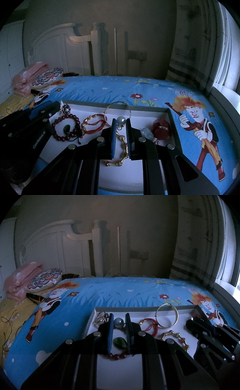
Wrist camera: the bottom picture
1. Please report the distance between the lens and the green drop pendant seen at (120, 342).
158 millimetres
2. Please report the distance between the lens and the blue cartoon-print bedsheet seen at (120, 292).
330 millimetres
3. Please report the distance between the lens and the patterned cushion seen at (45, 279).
531 millimetres
